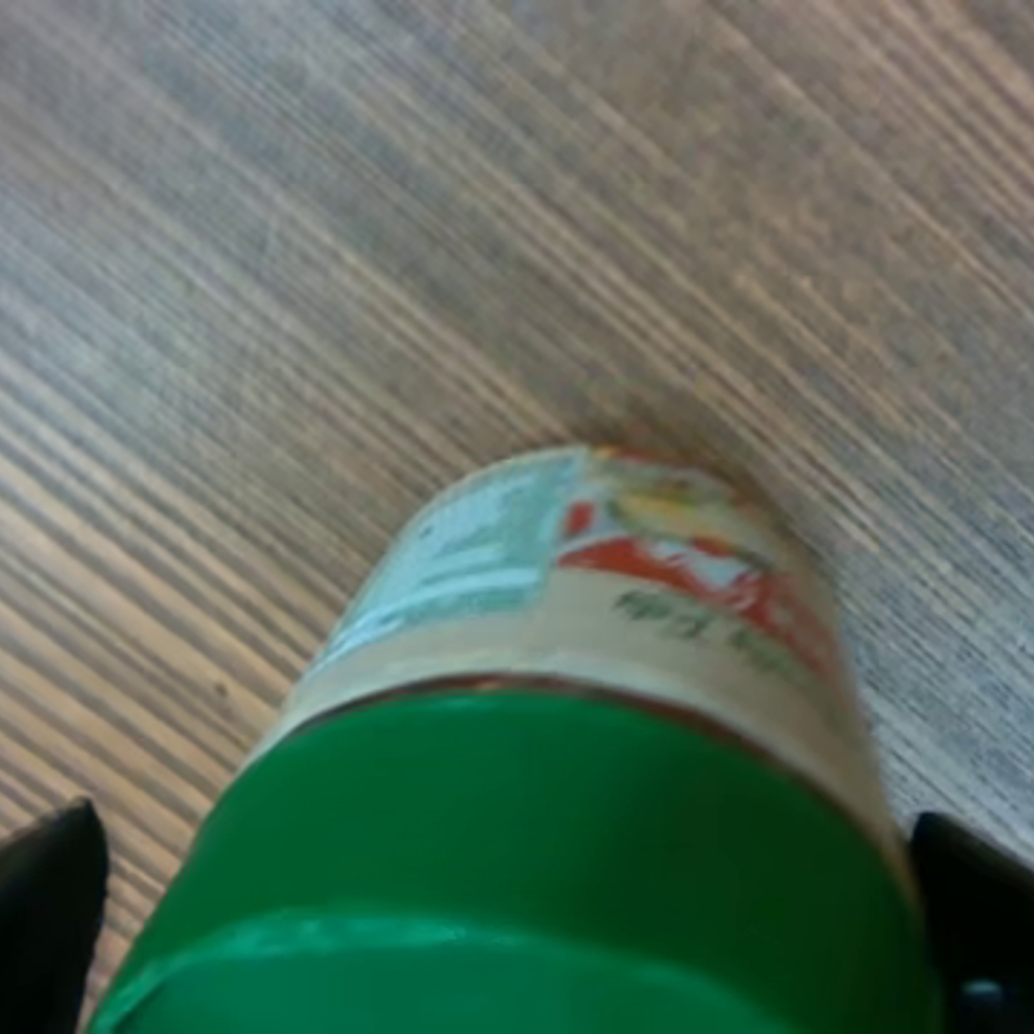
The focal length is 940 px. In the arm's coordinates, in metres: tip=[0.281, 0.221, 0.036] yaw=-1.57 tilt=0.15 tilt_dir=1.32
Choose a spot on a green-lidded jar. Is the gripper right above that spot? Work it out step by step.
Green-lidded jar: at (547, 834)
Where the gripper would land: (551, 626)
Error right in the image ≈ 0.007 m
Error up in the image ≈ 0.027 m, after correcting for the viewing angle (in raw pixels, the point is below the landing spot)
Image right, in the arm's axes = (cos(yaw), sin(yaw)) = (cos(-1.57), sin(-1.57)) = (0.001, -1.000)
Image up, in the arm's axes = (-sin(yaw), cos(yaw)) = (1.000, 0.001)
Move = error right × image right + error up × image up = 0.007 × (0.001, -1.000) + 0.027 × (1.000, 0.001) = (0.027, -0.007) m
Goal = tip + move = (0.281, 0.221) + (0.027, -0.007) = (0.308, 0.214) m
Distance to move = √(0.027² + (-0.007)²) = 0.028 m
Lined up (within 0.02 m)? 0.028 ≥ 0.02, so no
